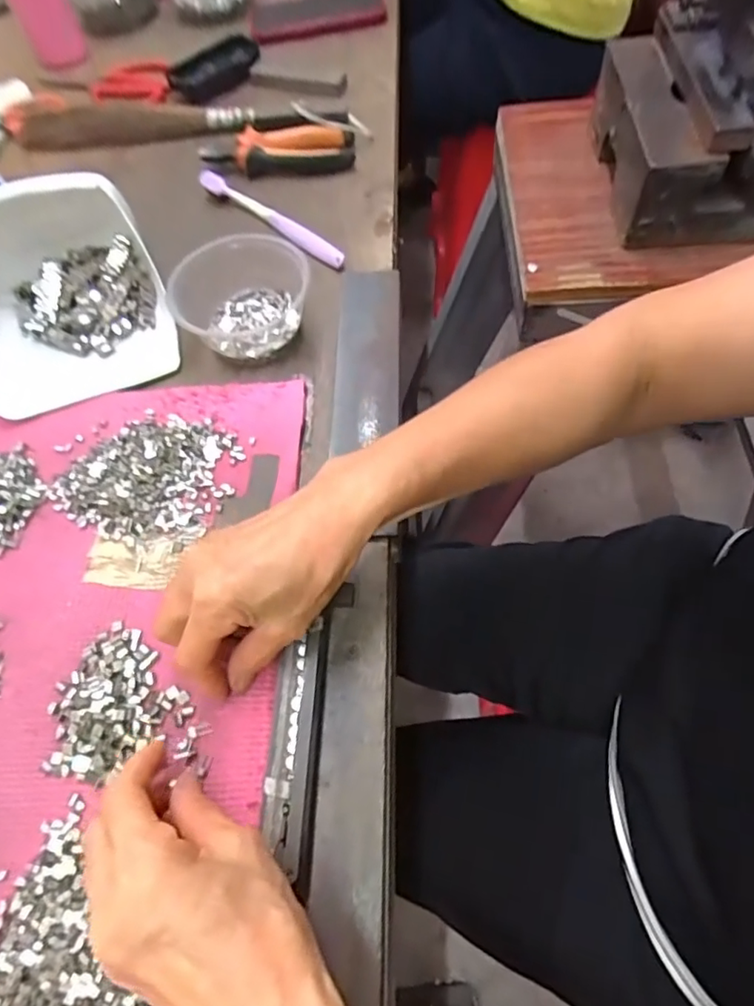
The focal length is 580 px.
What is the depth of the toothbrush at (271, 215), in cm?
53.3
